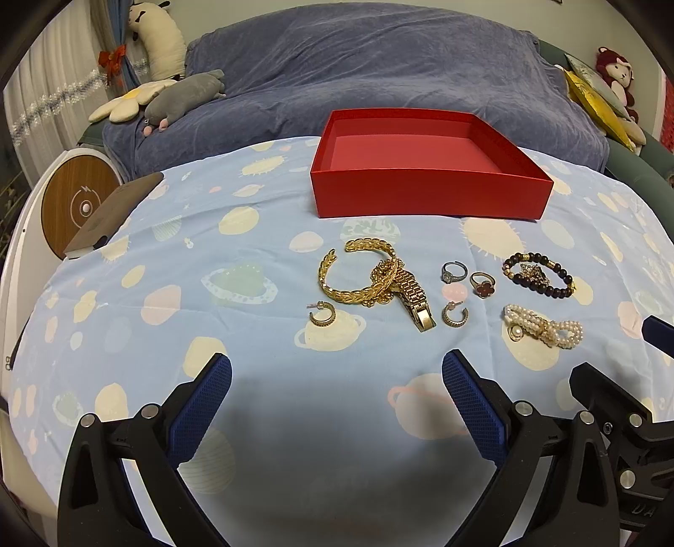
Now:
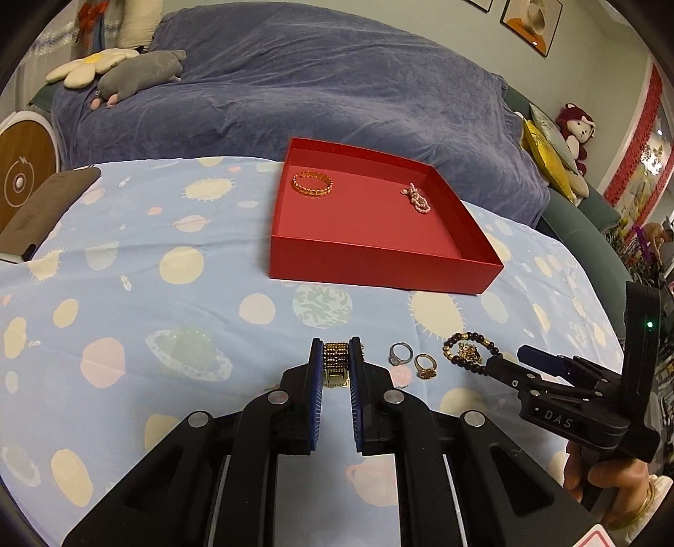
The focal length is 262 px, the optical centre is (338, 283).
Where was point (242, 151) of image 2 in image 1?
hidden
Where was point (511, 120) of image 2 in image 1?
[552, 74]
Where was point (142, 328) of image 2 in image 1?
[199, 272]
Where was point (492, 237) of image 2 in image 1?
[548, 175]
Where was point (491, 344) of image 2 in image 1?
[557, 266]
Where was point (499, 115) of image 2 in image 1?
[540, 71]
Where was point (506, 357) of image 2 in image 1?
[577, 280]
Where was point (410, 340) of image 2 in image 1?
[465, 259]
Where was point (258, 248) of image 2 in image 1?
[308, 198]
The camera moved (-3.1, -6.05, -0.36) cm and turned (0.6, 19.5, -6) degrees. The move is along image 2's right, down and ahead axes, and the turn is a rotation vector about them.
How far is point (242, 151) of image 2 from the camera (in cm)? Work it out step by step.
Match in image 1: hidden, so can't triangulate
Depth ≈ 69.7 cm
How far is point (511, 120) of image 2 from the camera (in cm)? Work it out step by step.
Match in image 1: (552, 74)
Lens distortion: too large to triangulate
Depth ≈ 106.1 cm
